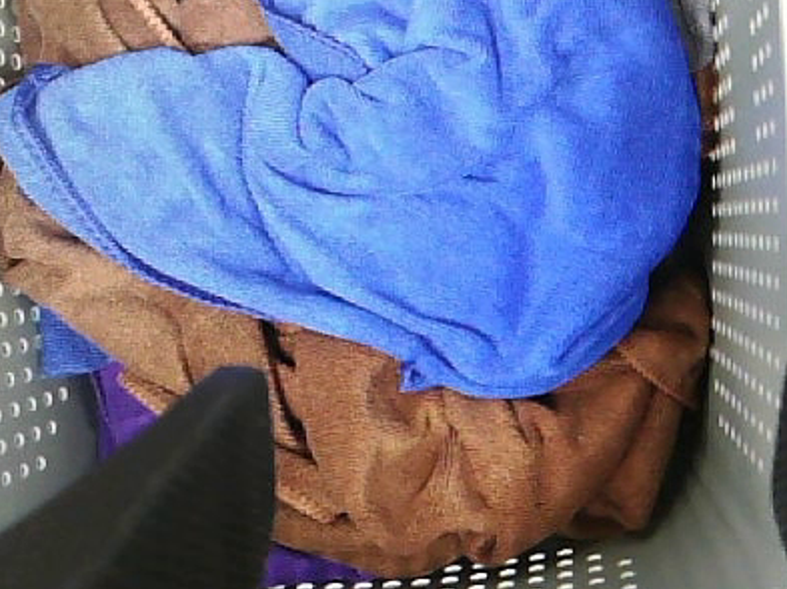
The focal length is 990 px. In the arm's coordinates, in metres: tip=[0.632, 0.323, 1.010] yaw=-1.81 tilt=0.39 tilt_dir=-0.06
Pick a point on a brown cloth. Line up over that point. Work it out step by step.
Brown cloth: pixel (397, 483)
Going straight down, the gripper lands at: (551, 279)
Gap right in the image ≈ -0.050 m
Gap up in the image ≈ -0.067 m
Image right, in the arm's axes = (cos(yaw), sin(yaw)) = (cos(-1.81), sin(-1.81)) = (-0.237, -0.972)
Image up, in the arm's axes = (-sin(yaw), cos(yaw)) = (0.972, -0.237)
Move = gap right × image right + gap up × image up = -0.050 × (-0.237, -0.972) + (-0.067) × (0.972, -0.237) = (-0.053, 0.064) m
New position = tip + move = (0.632, 0.323) + (-0.053, 0.064) = (0.579, 0.387) m
Length of the move = √((-0.053)² + 0.064²) = 0.083 m
Lined up before moving (within 0.02 m)? 0.083 ≥ 0.02, so no
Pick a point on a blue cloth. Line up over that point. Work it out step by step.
Blue cloth: pixel (451, 187)
Going straight down, the gripper lands at: (551, 279)
Gap right in the image ≈ -0.034 m
Gap up in the image ≈ 0.031 m
Image right, in the arm's axes = (cos(yaw), sin(yaw)) = (cos(-1.81), sin(-1.81)) = (-0.237, -0.972)
Image up, in the arm's axes = (-sin(yaw), cos(yaw)) = (0.972, -0.237)
Move = gap right × image right + gap up × image up = -0.034 × (-0.237, -0.972) + 0.031 × (0.972, -0.237) = (0.038, 0.026) m
New position = tip + move = (0.632, 0.323) + (0.038, 0.026) = (0.670, 0.349) m
Length of the move = √(0.038² + 0.026²) = 0.046 m
Lined up before moving (within 0.02 m)? 0.046 ≥ 0.02, so no
